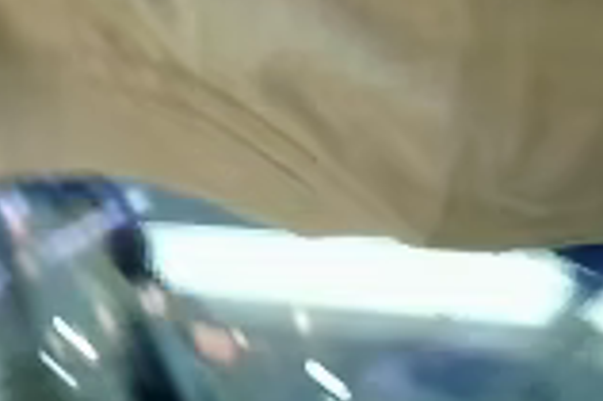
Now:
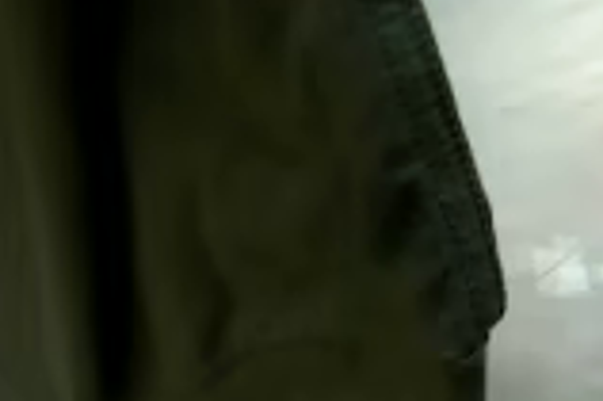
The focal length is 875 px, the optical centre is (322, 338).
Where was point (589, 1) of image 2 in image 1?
out of view
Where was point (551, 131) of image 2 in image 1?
out of view
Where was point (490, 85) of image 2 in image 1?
out of view
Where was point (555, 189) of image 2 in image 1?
out of view
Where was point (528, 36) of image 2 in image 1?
out of view
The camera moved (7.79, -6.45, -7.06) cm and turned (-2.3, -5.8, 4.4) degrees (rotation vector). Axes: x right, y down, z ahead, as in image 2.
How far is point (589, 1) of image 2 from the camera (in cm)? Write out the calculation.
Match in image 1: out of view, so can't triangulate
Depth by eye ≈ 19.4 cm
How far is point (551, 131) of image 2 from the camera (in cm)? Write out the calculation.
Match in image 1: out of view, so can't triangulate
Depth by eye ≈ 21.1 cm
